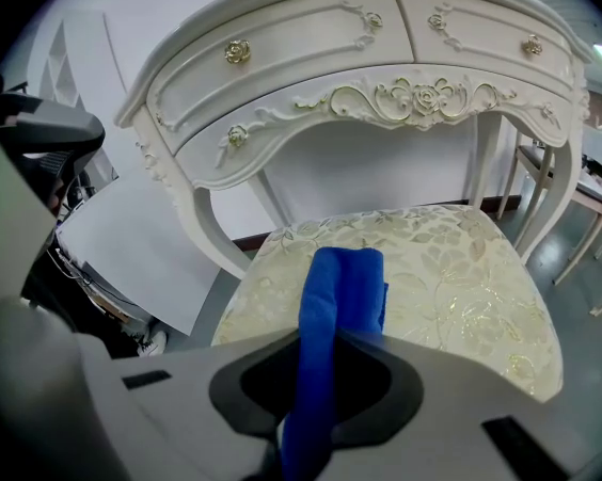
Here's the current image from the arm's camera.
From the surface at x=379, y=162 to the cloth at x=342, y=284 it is 64.2cm.
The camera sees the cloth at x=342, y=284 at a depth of 11.1cm.
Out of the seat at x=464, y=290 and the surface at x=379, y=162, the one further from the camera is the surface at x=379, y=162.
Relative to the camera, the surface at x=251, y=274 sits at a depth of 20.0cm.
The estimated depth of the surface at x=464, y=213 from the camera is 13.8cm.
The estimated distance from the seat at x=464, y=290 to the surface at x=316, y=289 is 11.8cm.
